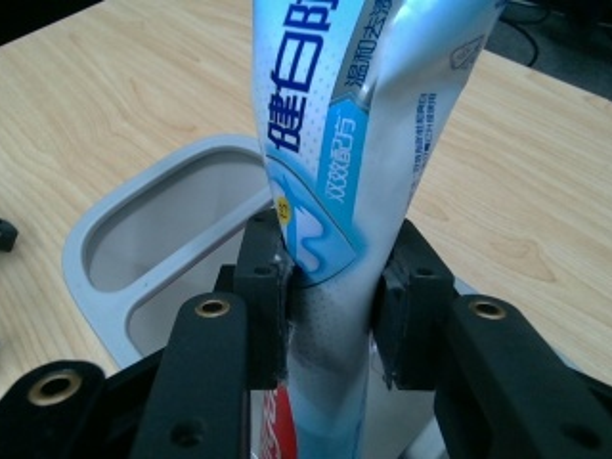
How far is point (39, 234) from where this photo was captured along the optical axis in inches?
10.34

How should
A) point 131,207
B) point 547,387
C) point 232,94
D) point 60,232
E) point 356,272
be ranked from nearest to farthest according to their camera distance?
point 547,387 → point 356,272 → point 131,207 → point 60,232 → point 232,94

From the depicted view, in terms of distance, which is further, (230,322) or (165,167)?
(165,167)

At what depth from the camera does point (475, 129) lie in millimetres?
305

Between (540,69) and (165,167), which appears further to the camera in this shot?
(540,69)

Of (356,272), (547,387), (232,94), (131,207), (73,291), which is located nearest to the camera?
(547,387)

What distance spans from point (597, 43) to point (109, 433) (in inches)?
73.92

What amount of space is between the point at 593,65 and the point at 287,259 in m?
1.712

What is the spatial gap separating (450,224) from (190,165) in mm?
175

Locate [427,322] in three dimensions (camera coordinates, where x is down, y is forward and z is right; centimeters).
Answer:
(1.7, 7.7, 2.2)

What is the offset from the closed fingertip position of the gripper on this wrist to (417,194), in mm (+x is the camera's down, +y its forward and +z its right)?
(-29, 160, 67)

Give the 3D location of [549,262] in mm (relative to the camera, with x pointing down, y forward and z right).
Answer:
(19, 241, 139)

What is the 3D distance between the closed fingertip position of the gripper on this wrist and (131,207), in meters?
0.067

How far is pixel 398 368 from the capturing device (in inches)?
3.17

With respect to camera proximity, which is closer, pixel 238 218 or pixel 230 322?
pixel 230 322

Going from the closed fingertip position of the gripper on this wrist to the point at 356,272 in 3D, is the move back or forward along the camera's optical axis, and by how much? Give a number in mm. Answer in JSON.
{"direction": "back", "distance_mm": 32}

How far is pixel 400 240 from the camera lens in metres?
0.091

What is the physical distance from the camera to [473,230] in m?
0.255

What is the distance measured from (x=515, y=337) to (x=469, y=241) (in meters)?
0.196

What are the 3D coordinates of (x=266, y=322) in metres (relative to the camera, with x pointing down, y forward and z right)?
(0.017, 0.078, -0.007)

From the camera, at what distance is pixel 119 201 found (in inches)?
5.03

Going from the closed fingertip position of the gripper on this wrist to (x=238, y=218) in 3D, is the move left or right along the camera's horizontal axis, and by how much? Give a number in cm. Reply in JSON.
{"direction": "left", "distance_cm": 2.6}

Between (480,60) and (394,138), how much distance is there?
0.337 m

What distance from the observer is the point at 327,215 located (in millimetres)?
75

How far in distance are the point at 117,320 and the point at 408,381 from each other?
7.3 centimetres

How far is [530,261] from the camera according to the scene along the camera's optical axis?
0.242 meters

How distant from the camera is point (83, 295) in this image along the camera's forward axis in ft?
0.360
